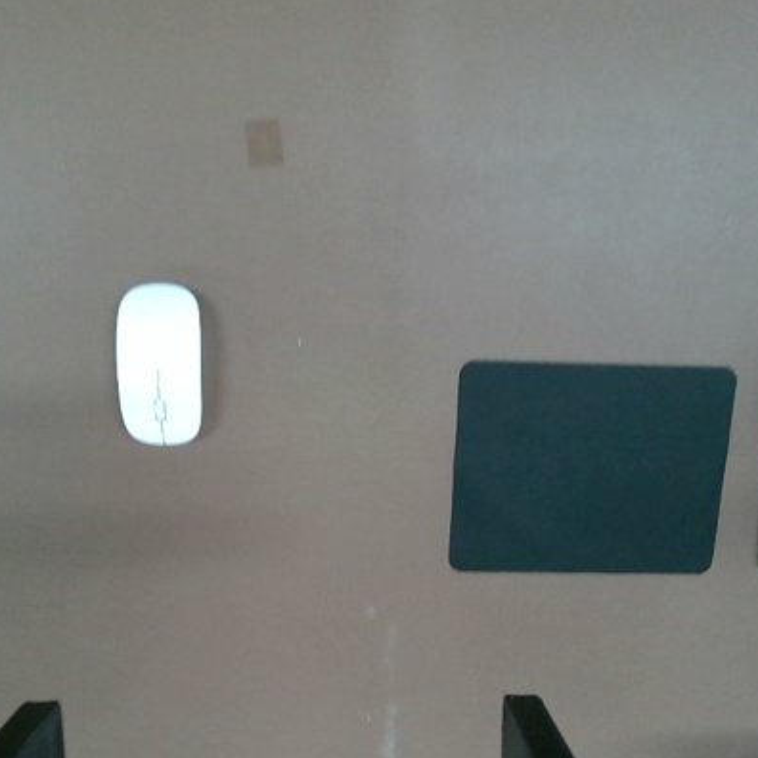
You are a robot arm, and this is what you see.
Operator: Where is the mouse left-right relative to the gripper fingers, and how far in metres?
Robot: Just about 0.109 metres left.
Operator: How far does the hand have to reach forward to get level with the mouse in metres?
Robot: Estimated 0.355 metres.
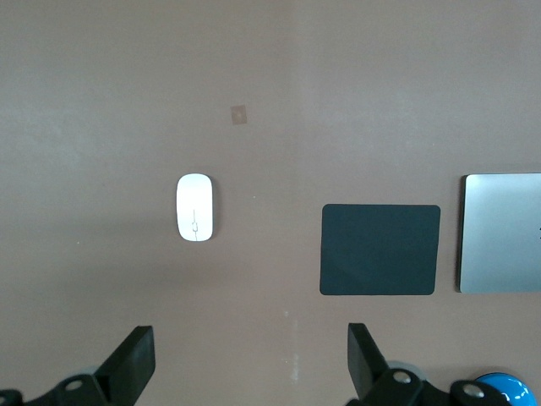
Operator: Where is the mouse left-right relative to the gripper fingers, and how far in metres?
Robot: Just about 0.118 metres left.
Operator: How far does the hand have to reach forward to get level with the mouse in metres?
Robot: Estimated 0.375 metres.
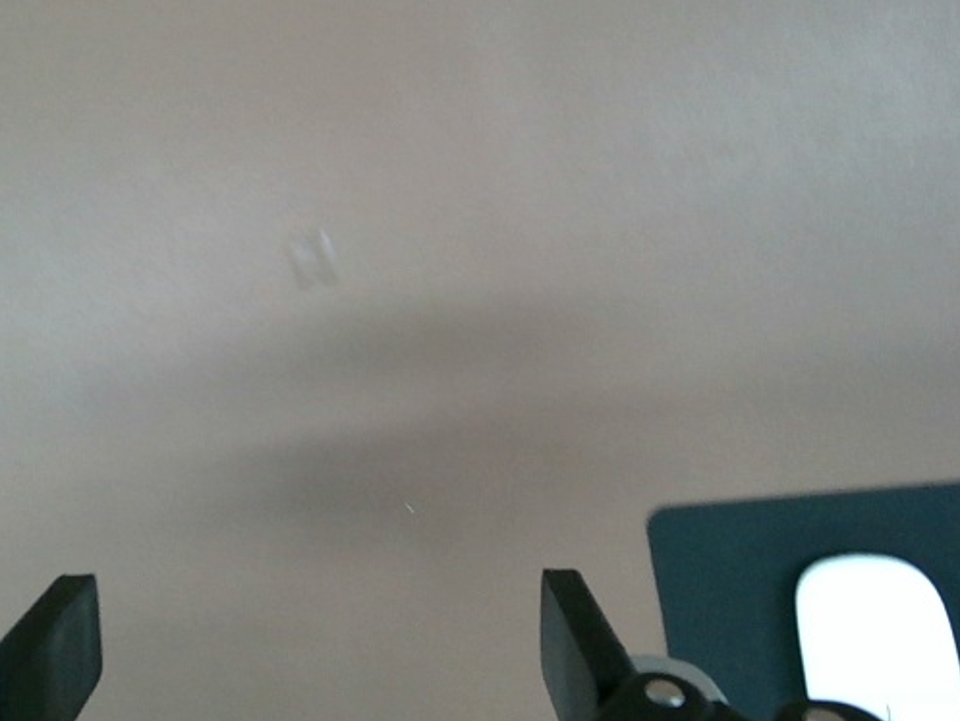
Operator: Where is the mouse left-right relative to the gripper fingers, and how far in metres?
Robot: Just about 0.230 metres right.
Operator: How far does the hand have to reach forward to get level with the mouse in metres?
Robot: Estimated 0.150 metres.
